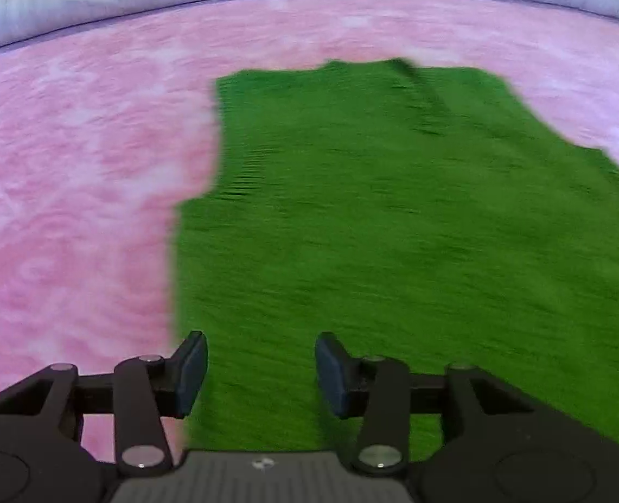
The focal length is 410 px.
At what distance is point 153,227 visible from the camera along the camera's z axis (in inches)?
9.80

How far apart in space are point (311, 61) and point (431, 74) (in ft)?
0.416

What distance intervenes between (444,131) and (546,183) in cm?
9.2

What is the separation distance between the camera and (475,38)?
474 mm

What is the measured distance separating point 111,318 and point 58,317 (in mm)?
36

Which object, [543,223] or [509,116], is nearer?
[543,223]

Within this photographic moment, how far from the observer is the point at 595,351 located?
0.612 feet

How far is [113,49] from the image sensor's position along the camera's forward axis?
445 mm

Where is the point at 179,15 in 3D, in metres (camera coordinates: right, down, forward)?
(-0.185, -0.352, 0.510)

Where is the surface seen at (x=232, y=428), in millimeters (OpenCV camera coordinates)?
(-33, 79, 166)

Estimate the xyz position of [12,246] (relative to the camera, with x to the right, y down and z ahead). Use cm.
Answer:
(-20.9, -0.3, 23.3)

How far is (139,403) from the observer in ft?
0.247

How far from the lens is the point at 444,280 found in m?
0.219

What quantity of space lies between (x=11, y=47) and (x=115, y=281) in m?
0.609

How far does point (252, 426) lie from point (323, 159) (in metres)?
0.186

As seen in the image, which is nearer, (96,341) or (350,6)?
(96,341)

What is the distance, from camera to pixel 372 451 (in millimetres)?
65

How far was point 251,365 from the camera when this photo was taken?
0.611ft

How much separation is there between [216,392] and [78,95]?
1.211ft

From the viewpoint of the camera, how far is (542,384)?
17.8 cm

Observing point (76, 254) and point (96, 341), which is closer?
point (96, 341)

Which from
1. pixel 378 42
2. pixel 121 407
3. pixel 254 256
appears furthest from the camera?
pixel 378 42

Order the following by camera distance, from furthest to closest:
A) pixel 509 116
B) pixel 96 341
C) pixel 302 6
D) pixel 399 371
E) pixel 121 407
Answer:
pixel 302 6, pixel 509 116, pixel 96 341, pixel 399 371, pixel 121 407
